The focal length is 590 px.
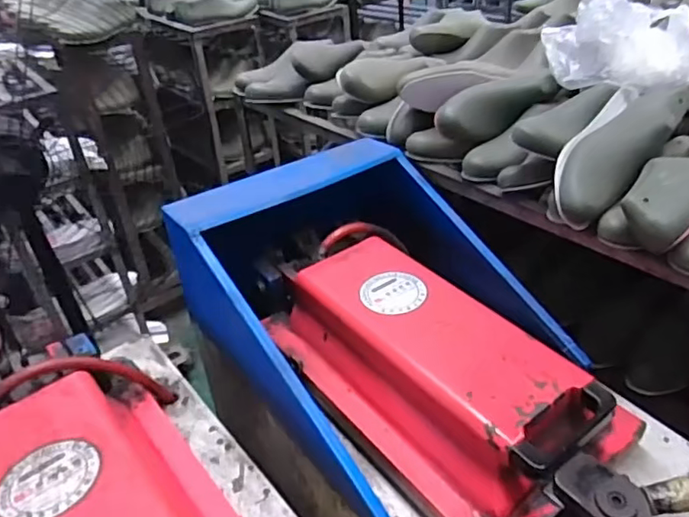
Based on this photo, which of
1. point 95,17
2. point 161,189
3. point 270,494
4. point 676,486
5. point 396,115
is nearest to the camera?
point 676,486

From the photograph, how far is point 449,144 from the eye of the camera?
1.00 meters

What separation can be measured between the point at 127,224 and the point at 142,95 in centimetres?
42.9

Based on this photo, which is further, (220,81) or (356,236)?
(220,81)

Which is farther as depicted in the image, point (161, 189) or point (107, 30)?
point (161, 189)

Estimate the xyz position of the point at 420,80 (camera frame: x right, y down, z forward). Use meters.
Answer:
(0.136, -0.318, 1.042)

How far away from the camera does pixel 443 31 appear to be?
1.30 metres

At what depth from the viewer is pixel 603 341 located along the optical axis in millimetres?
1008

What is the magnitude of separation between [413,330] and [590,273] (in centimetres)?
40.9

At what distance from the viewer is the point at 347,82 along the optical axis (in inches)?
44.02

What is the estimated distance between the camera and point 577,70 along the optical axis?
95.0cm

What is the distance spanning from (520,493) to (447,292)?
28.2 cm

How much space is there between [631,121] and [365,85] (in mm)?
490

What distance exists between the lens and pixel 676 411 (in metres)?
0.85

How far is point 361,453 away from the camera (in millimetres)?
790

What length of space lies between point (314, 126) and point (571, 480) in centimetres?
88.2

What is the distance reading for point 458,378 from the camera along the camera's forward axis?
715mm

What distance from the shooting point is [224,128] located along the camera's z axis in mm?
2110

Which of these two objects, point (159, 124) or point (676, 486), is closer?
point (676, 486)

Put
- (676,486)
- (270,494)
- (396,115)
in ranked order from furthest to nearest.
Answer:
(396,115) → (270,494) → (676,486)

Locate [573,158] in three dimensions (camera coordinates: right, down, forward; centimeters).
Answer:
(32.9, -14.4, 82.1)

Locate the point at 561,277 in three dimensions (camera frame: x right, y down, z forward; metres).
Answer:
(0.402, 0.035, 1.065)

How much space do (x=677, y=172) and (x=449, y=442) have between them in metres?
0.47
